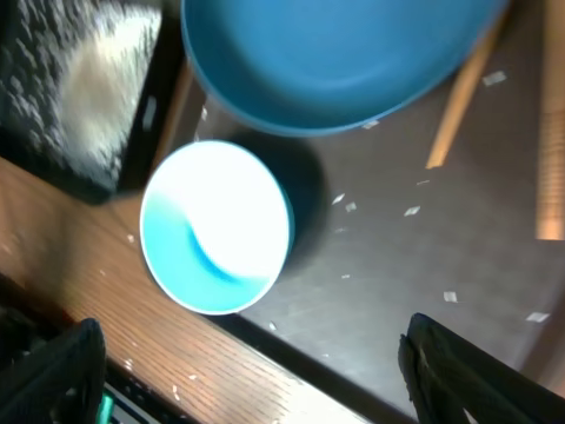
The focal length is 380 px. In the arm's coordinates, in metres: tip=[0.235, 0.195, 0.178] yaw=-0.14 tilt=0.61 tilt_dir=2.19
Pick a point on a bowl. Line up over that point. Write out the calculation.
Bowl: pixel (215, 207)
Where the gripper would land: (367, 262)
Gap right in the image ≈ -0.118 m
Gap up in the image ≈ 0.038 m
Image right, in the arm's axes = (cos(yaw), sin(yaw)) = (cos(-0.14), sin(-0.14)) = (0.990, -0.140)
Image up, in the arm's axes = (-sin(yaw), cos(yaw)) = (0.140, 0.990)
Move = gap right * image right + gap up * image up = -0.118 * (0.990, -0.140) + 0.038 * (0.140, 0.990) = (-0.111, 0.054) m
Target = tip + move = (0.235, 0.195) + (-0.111, 0.054) = (0.124, 0.249) m
Length of the move = sqrt((-0.111)^2 + 0.054^2) = 0.123 m
Already lined up (within 0.02 m)? 0.123 >= 0.02, so no
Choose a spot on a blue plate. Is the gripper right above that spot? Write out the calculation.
Blue plate: pixel (312, 65)
Where the gripper would land: (367, 262)
Gap right in the image ≈ -0.037 m
Gap up in the image ≈ 0.140 m
Image right, in the arm's axes = (cos(yaw), sin(yaw)) = (cos(-0.14), sin(-0.14)) = (0.990, -0.140)
Image up, in the arm's axes = (-sin(yaw), cos(yaw)) = (0.140, 0.990)
Move = gap right * image right + gap up * image up = -0.037 * (0.990, -0.140) + 0.140 * (0.140, 0.990) = (-0.017, 0.144) m
Target = tip + move = (0.235, 0.195) + (-0.017, 0.144) = (0.218, 0.339) m
Length of the move = sqrt((-0.017)^2 + 0.144^2) = 0.145 m
Lined up (within 0.02 m)? 0.145 >= 0.02, so no
